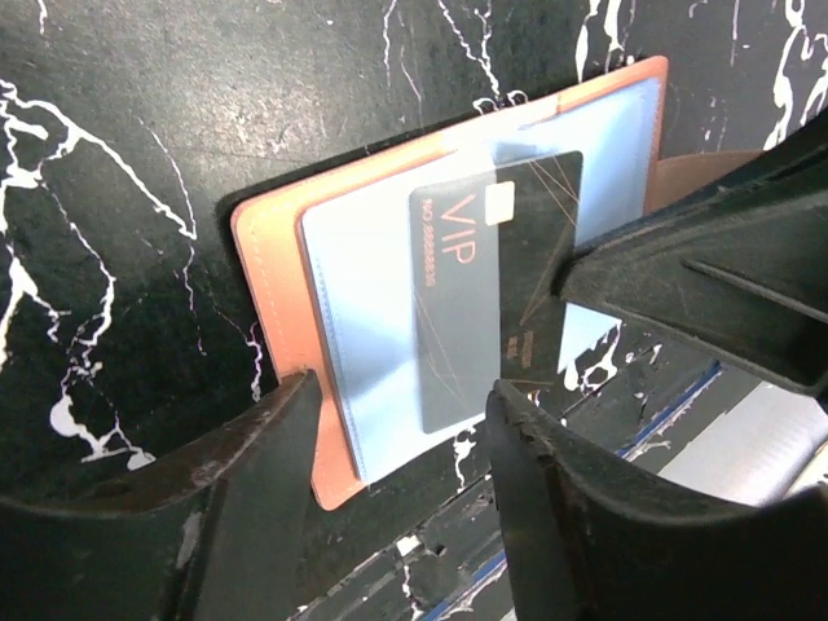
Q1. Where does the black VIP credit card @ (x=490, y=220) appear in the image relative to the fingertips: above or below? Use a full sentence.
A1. The black VIP credit card @ (x=490, y=220) appears above the fingertips in the image.

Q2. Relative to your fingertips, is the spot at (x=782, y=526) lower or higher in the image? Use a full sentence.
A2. In the image, the spot at (x=782, y=526) appears lower than the fingertips.

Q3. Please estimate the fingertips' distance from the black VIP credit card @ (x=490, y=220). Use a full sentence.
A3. The straight-line distance between the gripper tips and the black VIP credit card @ (x=490, y=220) is 5.2 cm.

